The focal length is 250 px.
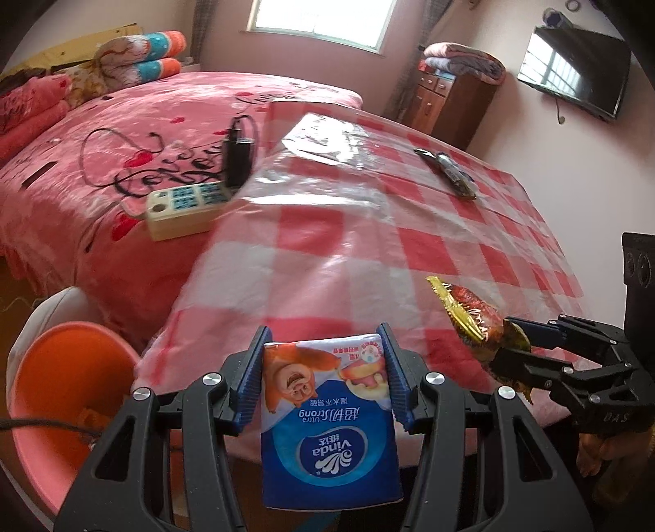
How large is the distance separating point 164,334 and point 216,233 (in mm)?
89

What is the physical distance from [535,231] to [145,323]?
71.8 cm

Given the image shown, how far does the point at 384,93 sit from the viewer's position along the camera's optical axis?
2.099 meters

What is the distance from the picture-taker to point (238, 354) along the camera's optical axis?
9.3 centimetres

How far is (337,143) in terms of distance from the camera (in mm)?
336

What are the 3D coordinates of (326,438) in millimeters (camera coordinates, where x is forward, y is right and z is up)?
(79, 1, -65)

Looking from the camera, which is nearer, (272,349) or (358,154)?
(272,349)

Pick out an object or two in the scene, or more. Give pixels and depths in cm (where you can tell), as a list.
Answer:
- dark wrapper (448, 174): 35.1 cm
- orange bin (61, 393)
- blue tissue pack (327, 429): 8.2 cm

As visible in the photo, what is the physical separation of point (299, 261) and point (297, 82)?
159.7cm

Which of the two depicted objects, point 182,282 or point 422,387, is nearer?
point 422,387

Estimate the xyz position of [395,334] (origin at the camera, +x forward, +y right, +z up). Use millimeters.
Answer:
(162, 49, -45)

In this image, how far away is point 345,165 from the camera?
0.964 ft

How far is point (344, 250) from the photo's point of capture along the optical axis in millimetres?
198

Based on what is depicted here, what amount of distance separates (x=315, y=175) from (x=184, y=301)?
18.5 centimetres

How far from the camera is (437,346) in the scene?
0.533ft

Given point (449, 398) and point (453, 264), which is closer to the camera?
point (449, 398)

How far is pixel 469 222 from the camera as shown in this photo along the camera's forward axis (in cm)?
29.4

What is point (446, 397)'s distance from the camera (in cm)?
6.5
